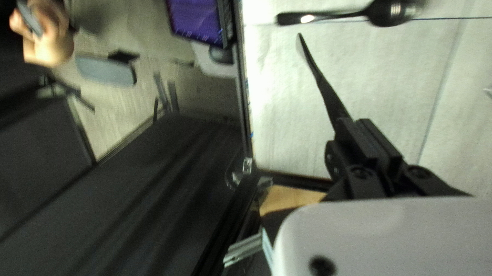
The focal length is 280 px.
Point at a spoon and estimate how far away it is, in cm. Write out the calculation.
Pixel: (388, 12)
Opposite edges: (280, 13), (418, 13)
Apparent span = 418 − 280 = 138 px
Real span ≈ 18.7 cm
Depth = focal length × real span ÷ apparent span = 280 × 18.7 ÷ 138 = 37.9 cm
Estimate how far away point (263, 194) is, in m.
0.670
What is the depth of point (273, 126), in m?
0.554
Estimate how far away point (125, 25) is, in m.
0.784
